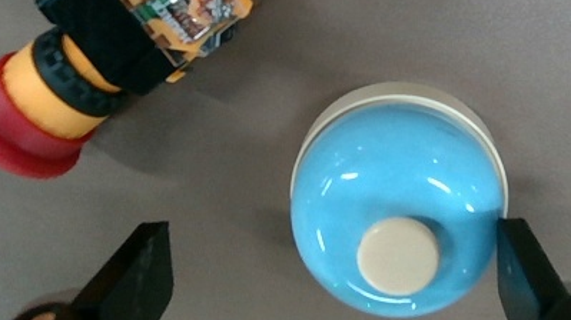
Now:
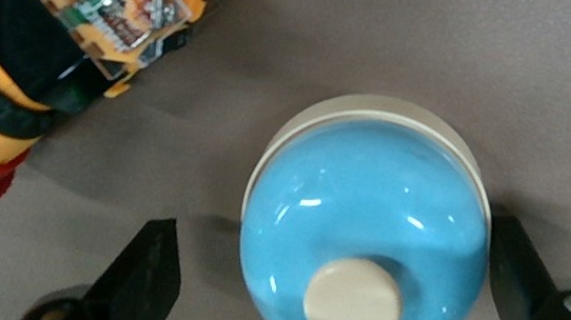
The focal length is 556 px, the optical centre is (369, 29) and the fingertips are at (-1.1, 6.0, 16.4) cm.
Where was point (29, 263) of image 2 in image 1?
[86, 230]
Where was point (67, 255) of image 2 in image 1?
[121, 223]
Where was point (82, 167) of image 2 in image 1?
[137, 145]
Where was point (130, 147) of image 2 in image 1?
[181, 127]
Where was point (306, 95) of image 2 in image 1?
[337, 81]
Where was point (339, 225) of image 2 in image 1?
[381, 192]
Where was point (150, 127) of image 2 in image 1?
[199, 110]
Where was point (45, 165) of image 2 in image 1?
[104, 142]
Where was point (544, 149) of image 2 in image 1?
[543, 132]
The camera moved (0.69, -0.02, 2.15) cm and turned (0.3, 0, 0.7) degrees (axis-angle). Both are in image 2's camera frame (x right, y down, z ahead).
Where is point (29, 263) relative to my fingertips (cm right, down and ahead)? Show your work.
Same point in image 1: (86, 230)
Lens distortion: small
Without the rotation = (86, 230) rotated by (-0.3, 0, -0.7) degrees = (88, 237)
Disparity in x = 88 − 29 = 59 px
Pixels from centre = 88 − 369 = -281 px
Depth = (focal length × move right − pixels from centre × move ahead) ÷ disparity = (556 × 0.69 − (-281) × 2.15) ÷ 59 = (383.64 − (-604.15)) ÷ 59 = 987.79 ÷ 59 = 16.7 cm
Right of the camera ≈ -10.4 cm
Down from the camera ≈ 7.1 cm
From the fingertips = (right, down, depth) − fingertips = (-10.4, 7.1, 16.7) − (-1.1, 6.0, 16.4) = (-9.3, 1.1, 0.3) cm
Between the fingers? no
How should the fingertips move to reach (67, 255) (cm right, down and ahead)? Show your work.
Same point in image 1: (121, 223)
Lens distortion: small
Without the rotation = (121, 223) rotated by (-0.3, 0, -0.7) degrees = (123, 229)
Disparity in x = 123 − 67 = 56 px
Pixels from centre = 123 − 369 = -246 px
Depth = (focal length × move right − pixels from centre × move ahead) ÷ disparity = (556 × 0.69 − (-246) × 2.15) ÷ 56 = (383.64 − (-528.9)) ÷ 56 = 912.54 ÷ 56 = 16.3 cm
Right of the camera ≈ -9.0 cm
Down from the camera ≈ 6.7 cm
From the fingertips = (right, down, depth) − fingertips = (-9.0, 6.7, 16.3) − (-1.1, 6.0, 16.4) = (-7.9, 0.7, -0.1) cm
Between the fingers? no
